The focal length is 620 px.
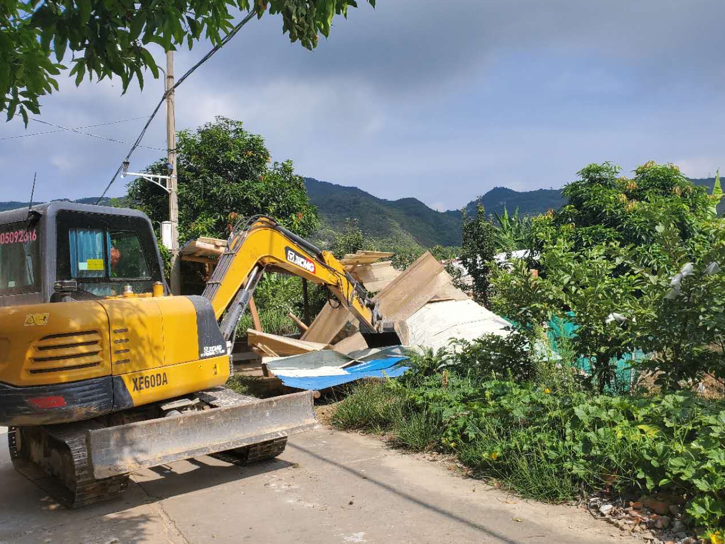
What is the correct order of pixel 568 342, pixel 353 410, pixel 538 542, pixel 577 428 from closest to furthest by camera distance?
pixel 538 542, pixel 577 428, pixel 568 342, pixel 353 410

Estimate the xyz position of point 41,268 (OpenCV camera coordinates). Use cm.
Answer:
(-297, -3, 575)

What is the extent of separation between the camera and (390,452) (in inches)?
257

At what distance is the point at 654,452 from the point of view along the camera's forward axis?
440 cm

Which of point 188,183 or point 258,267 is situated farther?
point 188,183

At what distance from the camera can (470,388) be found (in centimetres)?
657

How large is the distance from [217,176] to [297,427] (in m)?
14.4

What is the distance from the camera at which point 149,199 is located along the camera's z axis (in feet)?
66.2

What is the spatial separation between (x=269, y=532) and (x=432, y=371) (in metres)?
3.62

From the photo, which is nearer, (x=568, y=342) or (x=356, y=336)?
(x=568, y=342)

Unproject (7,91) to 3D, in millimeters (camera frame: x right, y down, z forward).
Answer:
(-2403, -1219, 4194)

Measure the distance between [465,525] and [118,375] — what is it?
3117 mm

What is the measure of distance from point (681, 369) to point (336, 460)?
3384 mm

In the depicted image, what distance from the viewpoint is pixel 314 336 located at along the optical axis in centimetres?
1258

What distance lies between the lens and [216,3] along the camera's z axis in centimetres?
389

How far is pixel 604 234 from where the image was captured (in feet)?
50.1

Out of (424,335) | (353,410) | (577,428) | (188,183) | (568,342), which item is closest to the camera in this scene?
(577,428)

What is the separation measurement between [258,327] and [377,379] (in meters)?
4.87

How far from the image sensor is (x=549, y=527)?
4356mm

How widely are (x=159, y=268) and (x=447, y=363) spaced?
12.1 feet

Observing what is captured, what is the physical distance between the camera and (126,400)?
541 centimetres

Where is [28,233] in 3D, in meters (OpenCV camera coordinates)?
(-3.20, -0.36, 5.94)

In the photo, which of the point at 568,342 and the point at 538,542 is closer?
the point at 538,542
